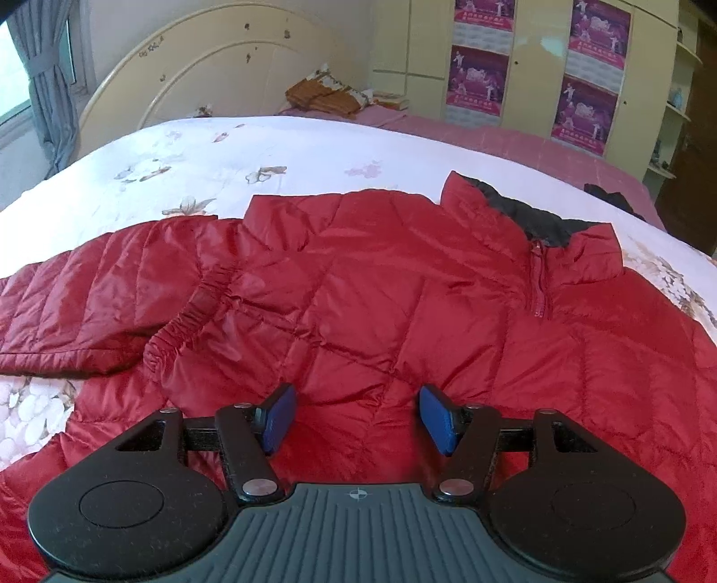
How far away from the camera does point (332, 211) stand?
250 mm

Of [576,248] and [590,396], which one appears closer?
[590,396]

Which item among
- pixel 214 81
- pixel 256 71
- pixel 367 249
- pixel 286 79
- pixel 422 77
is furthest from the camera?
pixel 422 77

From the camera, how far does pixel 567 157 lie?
124.5 cm

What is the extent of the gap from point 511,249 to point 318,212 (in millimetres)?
147

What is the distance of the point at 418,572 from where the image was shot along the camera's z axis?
0.127 ft

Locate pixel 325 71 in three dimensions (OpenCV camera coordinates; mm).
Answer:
(-197, -1307, 1494)

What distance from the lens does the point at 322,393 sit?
14.7 centimetres

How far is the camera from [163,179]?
355 mm

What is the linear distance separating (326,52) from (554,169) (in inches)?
52.88

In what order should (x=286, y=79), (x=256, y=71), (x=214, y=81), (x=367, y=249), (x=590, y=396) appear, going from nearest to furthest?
(x=590, y=396)
(x=367, y=249)
(x=214, y=81)
(x=256, y=71)
(x=286, y=79)

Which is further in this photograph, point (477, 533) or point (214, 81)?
point (214, 81)

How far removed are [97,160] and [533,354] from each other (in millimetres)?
751

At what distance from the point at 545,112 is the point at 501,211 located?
80.30 inches

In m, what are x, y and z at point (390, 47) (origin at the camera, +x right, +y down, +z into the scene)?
(0.200, -1.771, 1.749)

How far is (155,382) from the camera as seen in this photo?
0.479ft

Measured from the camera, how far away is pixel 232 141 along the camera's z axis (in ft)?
1.416

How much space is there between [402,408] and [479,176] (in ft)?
1.042

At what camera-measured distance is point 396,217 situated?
238 mm

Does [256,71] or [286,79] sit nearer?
[256,71]

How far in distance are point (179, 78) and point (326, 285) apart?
4.035 ft

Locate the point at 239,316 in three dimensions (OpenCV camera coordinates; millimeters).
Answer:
(-65, 4, 172)

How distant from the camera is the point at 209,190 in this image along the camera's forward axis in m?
0.324
